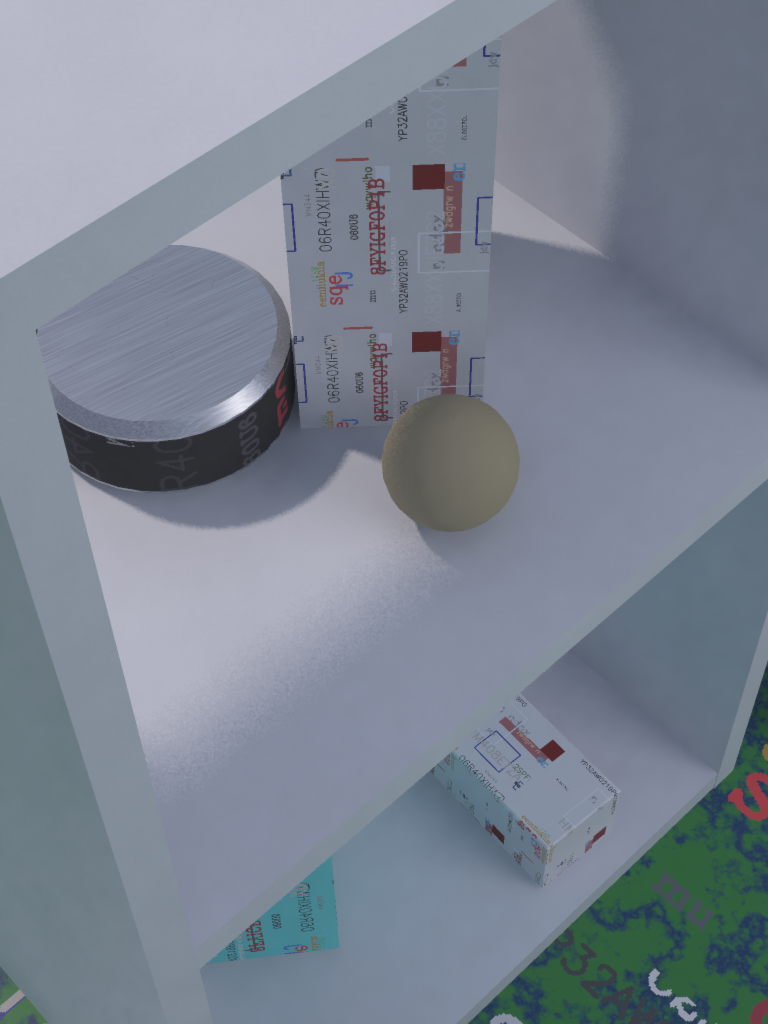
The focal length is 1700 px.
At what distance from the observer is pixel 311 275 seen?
507 millimetres

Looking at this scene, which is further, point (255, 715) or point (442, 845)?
point (442, 845)

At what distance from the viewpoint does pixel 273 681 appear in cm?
50.6

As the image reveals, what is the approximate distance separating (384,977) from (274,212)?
1.055 feet

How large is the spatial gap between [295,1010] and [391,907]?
0.199 ft

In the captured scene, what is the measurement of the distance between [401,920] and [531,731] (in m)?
0.099

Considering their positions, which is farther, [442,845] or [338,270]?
[442,845]

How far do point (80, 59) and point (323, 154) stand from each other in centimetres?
19.4

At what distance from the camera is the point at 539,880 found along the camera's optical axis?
2.414 ft

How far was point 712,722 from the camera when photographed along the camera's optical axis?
0.748 metres

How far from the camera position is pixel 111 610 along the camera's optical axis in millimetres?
522

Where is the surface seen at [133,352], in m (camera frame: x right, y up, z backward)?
(-0.079, 0.051, -0.539)

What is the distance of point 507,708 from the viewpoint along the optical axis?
74.9 cm

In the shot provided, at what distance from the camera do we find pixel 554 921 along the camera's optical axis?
0.730 meters

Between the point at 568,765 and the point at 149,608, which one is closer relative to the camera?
the point at 149,608

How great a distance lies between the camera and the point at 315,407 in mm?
555

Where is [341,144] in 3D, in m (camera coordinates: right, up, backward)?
(-0.012, 0.101, -0.467)

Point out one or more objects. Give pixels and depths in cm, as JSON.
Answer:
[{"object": "can", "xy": [172, 372], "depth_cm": 53.4}]
